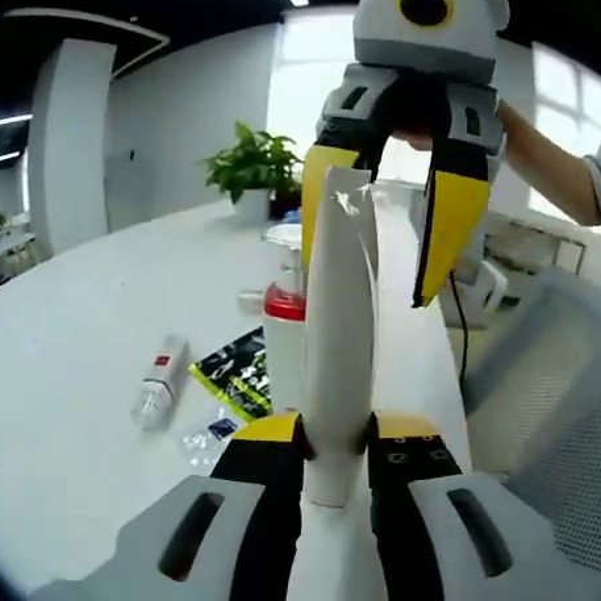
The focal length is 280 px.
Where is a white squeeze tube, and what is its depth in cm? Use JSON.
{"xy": [343, 259], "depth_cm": 7.6}
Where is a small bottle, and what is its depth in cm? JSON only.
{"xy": [159, 384], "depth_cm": 21.5}
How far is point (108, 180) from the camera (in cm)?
228.1
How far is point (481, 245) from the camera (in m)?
1.408
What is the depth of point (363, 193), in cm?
7.2
